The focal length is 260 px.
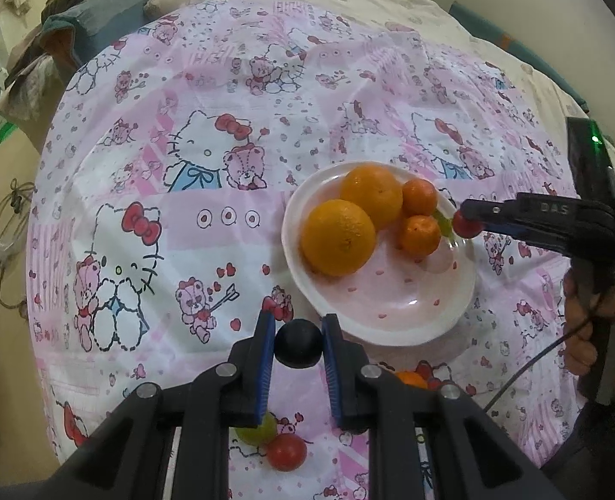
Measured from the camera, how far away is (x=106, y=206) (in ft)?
0.648

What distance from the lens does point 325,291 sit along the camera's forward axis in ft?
0.721

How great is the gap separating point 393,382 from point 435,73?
521 mm

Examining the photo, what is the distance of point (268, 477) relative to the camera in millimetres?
142

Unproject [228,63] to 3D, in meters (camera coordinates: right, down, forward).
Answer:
(-0.111, -0.270, 0.299)

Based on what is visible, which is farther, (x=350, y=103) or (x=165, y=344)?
(x=350, y=103)

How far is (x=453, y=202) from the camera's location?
0.288m

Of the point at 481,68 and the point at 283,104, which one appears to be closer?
the point at 283,104

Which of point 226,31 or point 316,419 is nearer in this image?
point 316,419

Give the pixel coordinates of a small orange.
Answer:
(411, 379)

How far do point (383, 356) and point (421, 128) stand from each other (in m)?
0.329

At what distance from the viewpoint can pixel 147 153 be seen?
23.6 cm

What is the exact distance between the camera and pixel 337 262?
0.676ft

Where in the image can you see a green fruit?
[259,431]

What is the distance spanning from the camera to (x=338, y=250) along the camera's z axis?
0.201 meters

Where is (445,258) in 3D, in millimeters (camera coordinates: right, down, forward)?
(147, 8, 254)

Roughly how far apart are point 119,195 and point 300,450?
0.891ft

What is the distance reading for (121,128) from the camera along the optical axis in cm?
23.8

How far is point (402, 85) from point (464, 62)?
0.449m
